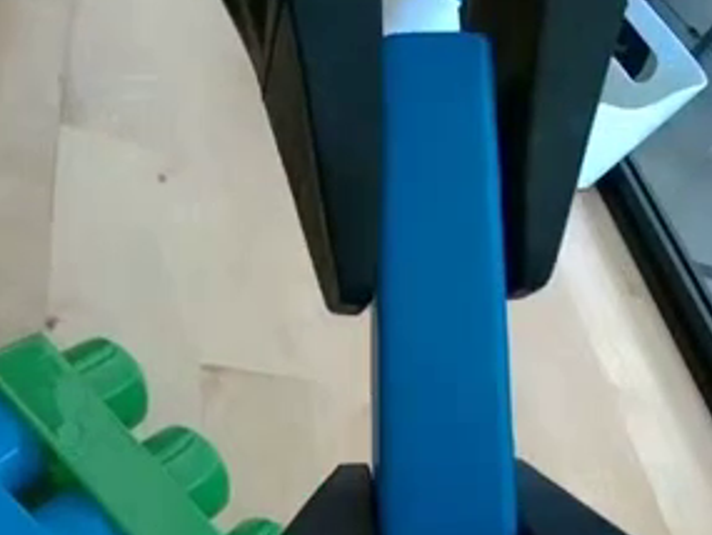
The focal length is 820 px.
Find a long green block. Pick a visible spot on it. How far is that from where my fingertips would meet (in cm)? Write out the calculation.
Where the fingertips would meet: pixel (424, 497), depth ≈ 10.9 cm
Long green block: pixel (101, 456), depth ≈ 18.4 cm
Forward = object depth − fingertip depth = 18.4 − 10.9 = 7.5 cm
Right of the fingertips ≈ -6.6 cm
Down from the fingertips ≈ 0.3 cm
Straight-line distance = √(forward² + right² + down²) = √(7.5² + (-6.6)² + 0.3²) = 10.0 cm
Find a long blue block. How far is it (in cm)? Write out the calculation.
Location: (445, 438)
Edges: (379, 419), (511, 416)
Size in pixels = √((511 − 379)² + (419 − 416)²) = 132 px
True size ≈ 1.4 cm
Depth = focal length × true size ÷ size in pixels = 820 × 1.4 ÷ 132 = 8.7 cm
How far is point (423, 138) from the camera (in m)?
0.095
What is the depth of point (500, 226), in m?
0.093
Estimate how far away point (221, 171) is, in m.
0.316
